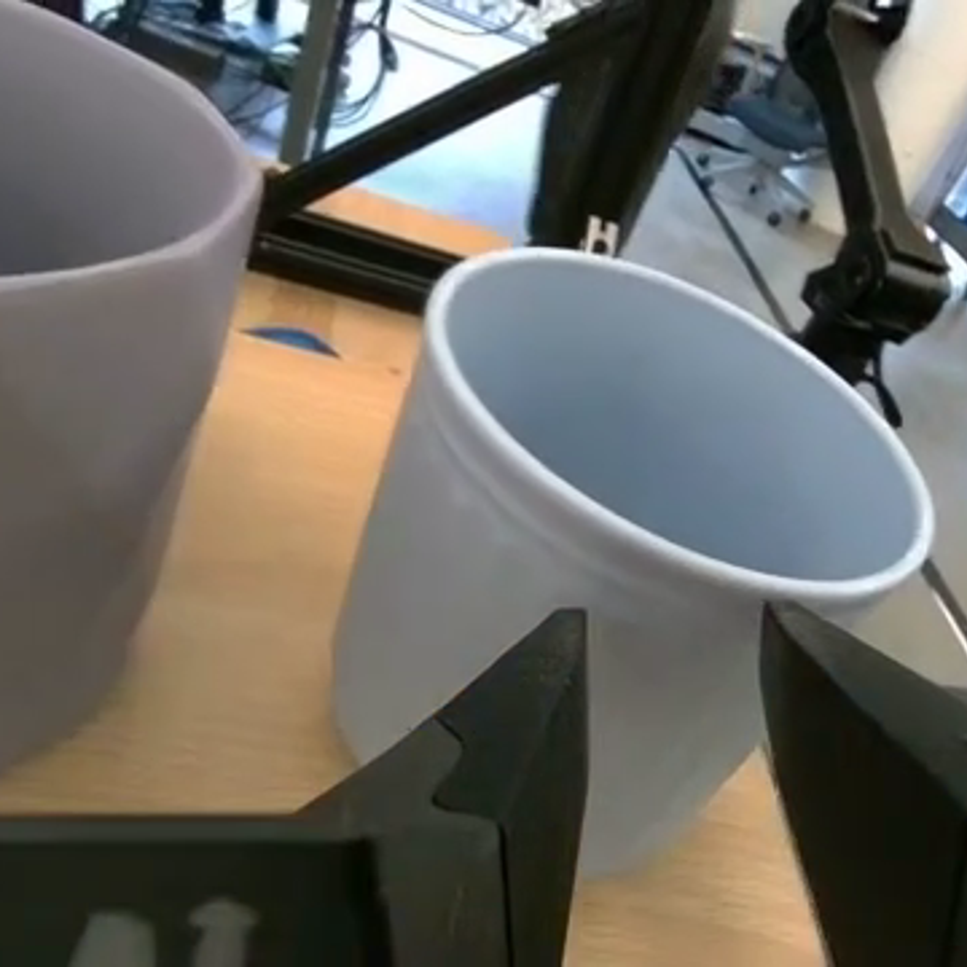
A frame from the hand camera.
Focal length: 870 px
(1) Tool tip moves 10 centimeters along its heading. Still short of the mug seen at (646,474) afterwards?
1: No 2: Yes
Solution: 1
